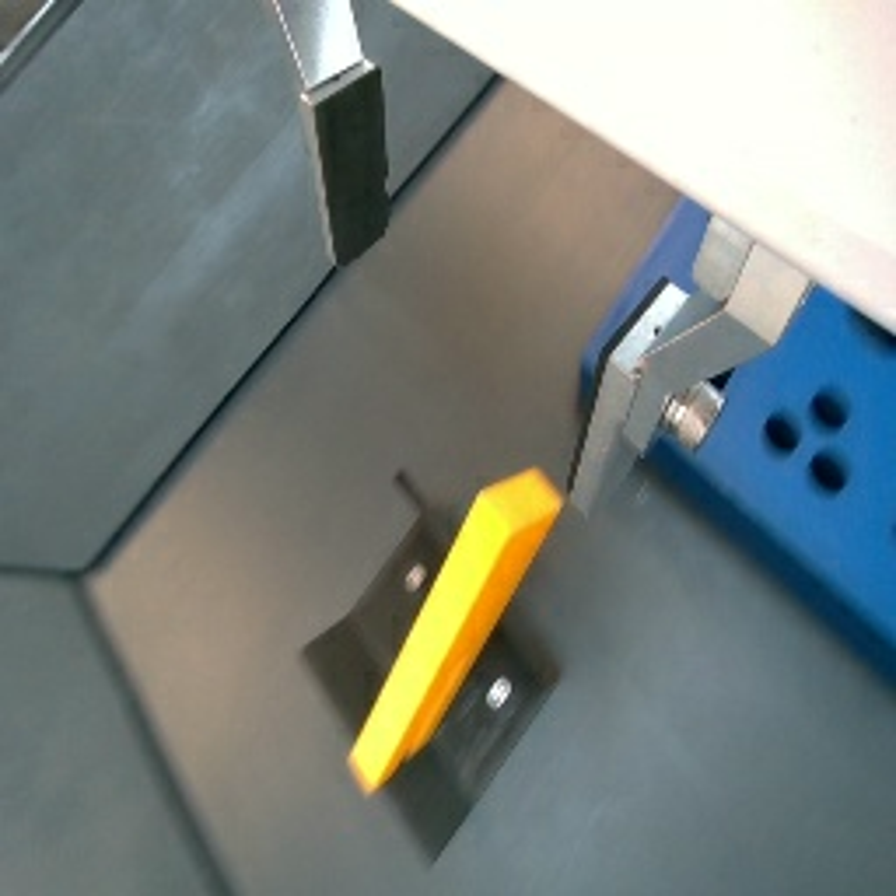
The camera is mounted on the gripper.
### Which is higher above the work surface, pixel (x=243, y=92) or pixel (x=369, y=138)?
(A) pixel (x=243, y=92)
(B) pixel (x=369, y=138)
(B) pixel (x=369, y=138)

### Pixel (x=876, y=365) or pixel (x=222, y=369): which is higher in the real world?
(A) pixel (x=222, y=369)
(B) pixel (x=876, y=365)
(B) pixel (x=876, y=365)

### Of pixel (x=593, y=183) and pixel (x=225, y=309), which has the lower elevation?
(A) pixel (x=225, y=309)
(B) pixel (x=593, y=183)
(B) pixel (x=593, y=183)

